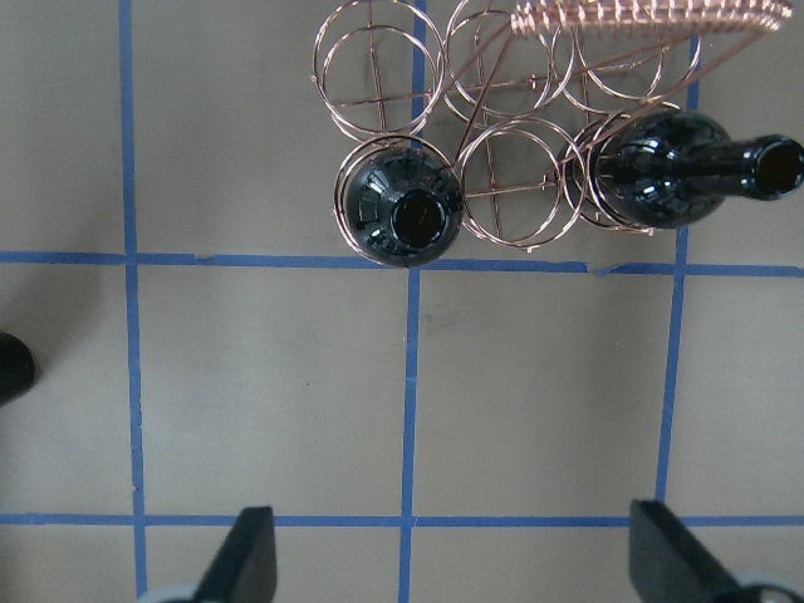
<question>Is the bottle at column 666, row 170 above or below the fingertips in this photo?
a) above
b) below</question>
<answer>a</answer>
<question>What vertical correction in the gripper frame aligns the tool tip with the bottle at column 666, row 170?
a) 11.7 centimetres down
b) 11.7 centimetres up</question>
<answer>b</answer>
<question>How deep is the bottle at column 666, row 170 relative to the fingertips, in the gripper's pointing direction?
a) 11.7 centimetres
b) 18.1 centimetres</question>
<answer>b</answer>
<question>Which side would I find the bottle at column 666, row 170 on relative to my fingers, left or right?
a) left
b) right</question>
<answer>b</answer>
